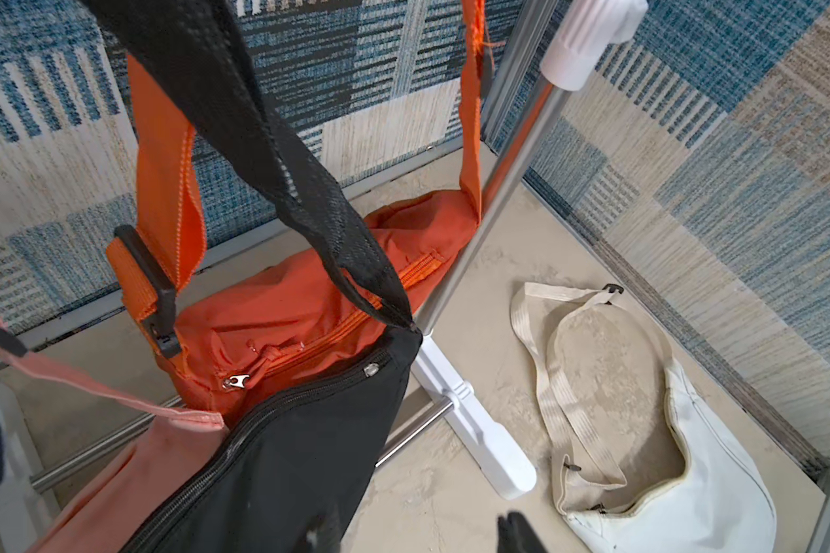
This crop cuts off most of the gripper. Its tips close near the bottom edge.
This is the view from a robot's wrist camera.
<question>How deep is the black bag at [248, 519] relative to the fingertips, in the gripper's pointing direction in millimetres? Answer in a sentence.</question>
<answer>In the pointing direction, the distance still to close between the jaws and the black bag at [248, 519] is 117 mm.</answer>
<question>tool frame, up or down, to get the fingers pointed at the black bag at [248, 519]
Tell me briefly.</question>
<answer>You'd move down.</answer>
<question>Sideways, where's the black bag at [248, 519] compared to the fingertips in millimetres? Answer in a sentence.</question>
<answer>To be in line with the black bag at [248, 519], the fingertips should slide 105 mm left.</answer>
